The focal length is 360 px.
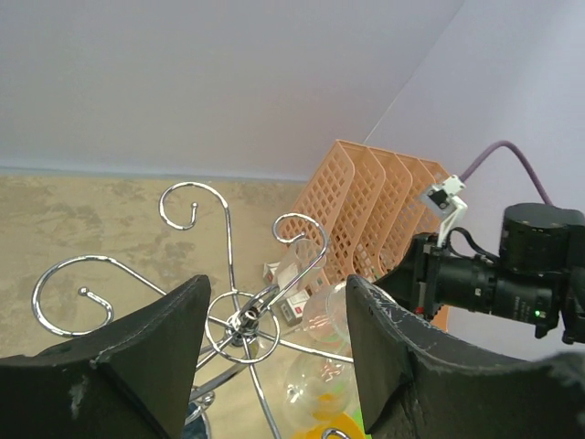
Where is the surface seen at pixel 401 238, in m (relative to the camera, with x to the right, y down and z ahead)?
(0.240, 0.036, 0.817)

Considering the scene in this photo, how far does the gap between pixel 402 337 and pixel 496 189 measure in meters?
0.821

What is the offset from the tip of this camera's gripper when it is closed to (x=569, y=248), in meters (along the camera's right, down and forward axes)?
(0.255, -0.002, 0.169)

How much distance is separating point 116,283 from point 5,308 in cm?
14.1

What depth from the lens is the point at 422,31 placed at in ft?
2.705

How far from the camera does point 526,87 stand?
726 mm

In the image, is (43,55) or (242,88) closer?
(43,55)

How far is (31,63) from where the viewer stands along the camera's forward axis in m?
0.531

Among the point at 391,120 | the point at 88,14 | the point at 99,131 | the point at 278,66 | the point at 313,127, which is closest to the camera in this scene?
the point at 88,14

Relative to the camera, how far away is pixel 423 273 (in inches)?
15.60

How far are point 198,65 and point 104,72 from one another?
159 millimetres

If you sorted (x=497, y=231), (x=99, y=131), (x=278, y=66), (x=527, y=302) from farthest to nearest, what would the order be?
(x=497, y=231) → (x=278, y=66) → (x=99, y=131) → (x=527, y=302)

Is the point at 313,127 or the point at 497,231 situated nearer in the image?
the point at 497,231

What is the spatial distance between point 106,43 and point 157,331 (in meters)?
0.619

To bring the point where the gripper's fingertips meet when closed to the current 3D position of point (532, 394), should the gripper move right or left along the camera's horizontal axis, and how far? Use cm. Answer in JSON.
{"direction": "right", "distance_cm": 3.4}

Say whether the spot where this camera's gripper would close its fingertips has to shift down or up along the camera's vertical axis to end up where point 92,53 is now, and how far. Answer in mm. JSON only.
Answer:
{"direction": "up", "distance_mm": 293}

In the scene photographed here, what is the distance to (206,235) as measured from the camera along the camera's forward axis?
28.53 inches

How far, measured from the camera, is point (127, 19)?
0.542 meters

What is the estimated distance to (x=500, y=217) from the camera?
77.9cm

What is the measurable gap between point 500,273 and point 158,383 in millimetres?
363

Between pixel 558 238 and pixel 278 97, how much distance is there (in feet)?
2.042

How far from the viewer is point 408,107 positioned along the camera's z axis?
944 millimetres

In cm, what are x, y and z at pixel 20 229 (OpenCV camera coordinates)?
(-43.5, 1.0, 55.2)

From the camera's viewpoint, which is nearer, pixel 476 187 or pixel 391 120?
pixel 476 187

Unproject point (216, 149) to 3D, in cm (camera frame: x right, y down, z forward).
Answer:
(-18.8, -16.9, 82.4)

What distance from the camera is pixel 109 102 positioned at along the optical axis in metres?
0.629

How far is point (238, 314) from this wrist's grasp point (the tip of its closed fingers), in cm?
11.7
